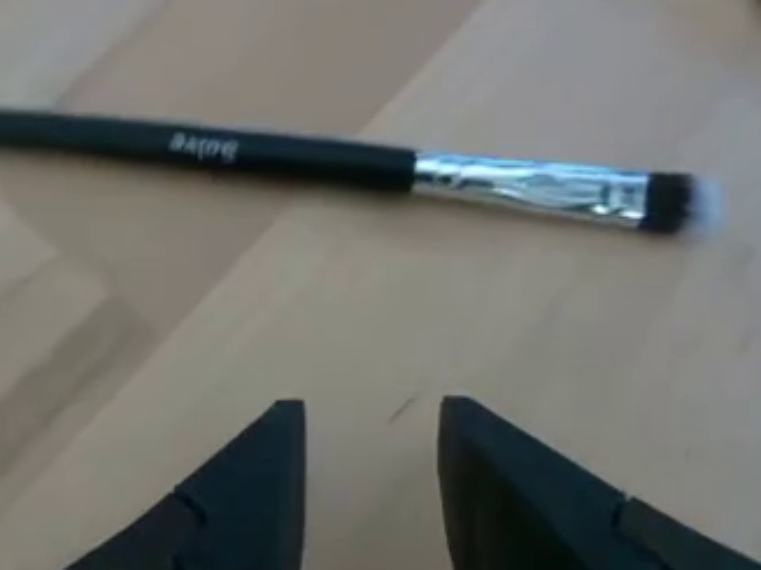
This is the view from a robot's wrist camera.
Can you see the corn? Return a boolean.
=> False
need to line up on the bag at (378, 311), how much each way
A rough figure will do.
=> Not in view
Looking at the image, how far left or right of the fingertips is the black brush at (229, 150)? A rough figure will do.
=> 2 centimetres to the left
